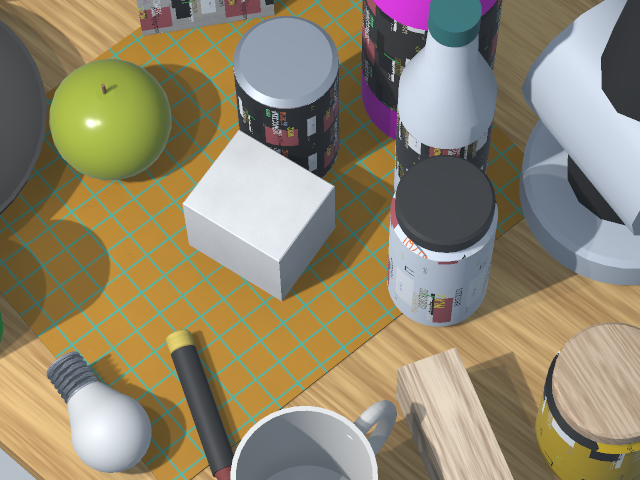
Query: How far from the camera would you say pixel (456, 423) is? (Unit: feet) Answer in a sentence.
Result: I'd estimate 4.2 feet.
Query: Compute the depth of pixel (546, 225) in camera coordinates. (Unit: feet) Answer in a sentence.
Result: Pixel (546, 225) sits about 4.5 feet away.
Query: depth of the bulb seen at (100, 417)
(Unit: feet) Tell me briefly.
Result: Roughly 4.2 feet.
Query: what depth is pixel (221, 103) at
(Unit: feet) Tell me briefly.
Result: About 4.7 feet.
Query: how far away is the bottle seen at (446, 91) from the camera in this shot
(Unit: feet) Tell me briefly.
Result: Looks like 4.1 feet.
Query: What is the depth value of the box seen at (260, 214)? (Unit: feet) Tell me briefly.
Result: Estimated at 4.4 feet.
